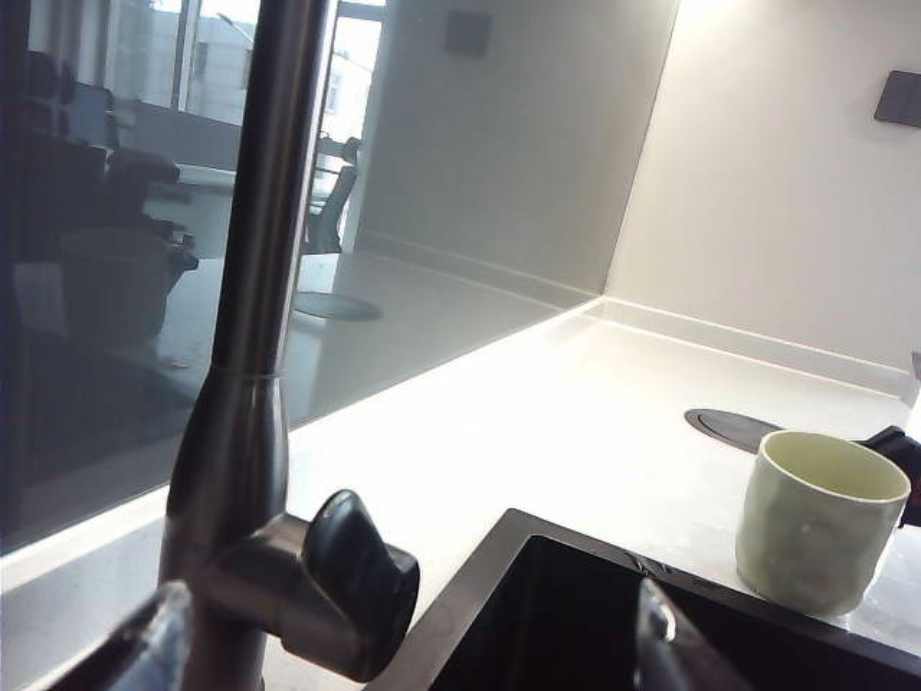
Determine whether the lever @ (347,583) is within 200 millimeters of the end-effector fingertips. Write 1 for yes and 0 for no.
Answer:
1
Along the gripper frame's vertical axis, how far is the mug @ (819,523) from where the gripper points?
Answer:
down by 217 millimeters
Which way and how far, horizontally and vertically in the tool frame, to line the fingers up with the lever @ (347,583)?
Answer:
left by 24 millimeters and down by 60 millimeters
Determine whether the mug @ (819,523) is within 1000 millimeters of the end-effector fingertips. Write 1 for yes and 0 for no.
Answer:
1
